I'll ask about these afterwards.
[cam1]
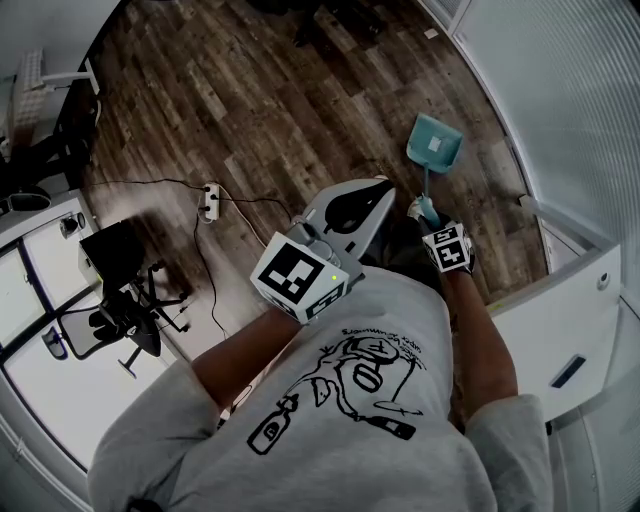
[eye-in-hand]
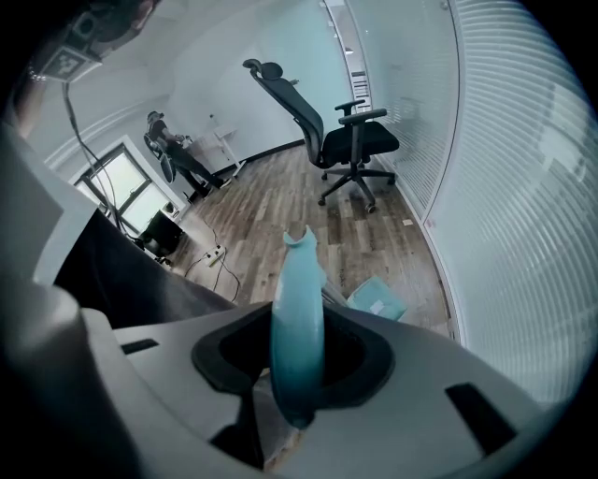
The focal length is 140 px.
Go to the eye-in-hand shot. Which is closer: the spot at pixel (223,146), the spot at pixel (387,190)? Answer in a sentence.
The nearer to the camera, of the spot at pixel (223,146) and the spot at pixel (387,190), is the spot at pixel (387,190).
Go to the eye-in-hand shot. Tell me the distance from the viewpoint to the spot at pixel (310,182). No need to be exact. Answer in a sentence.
The spot at pixel (310,182) sits 1.5 metres from the camera.
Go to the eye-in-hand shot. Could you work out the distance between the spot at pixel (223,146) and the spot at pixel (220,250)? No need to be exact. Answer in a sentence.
Taking depth into account, the spot at pixel (223,146) and the spot at pixel (220,250) are 1.9 metres apart.
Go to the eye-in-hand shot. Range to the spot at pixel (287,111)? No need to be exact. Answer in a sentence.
The spot at pixel (287,111) has a depth from the camera of 1.9 metres.
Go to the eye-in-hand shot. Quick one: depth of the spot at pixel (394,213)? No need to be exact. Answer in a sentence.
The camera sees the spot at pixel (394,213) at a depth of 0.9 metres.
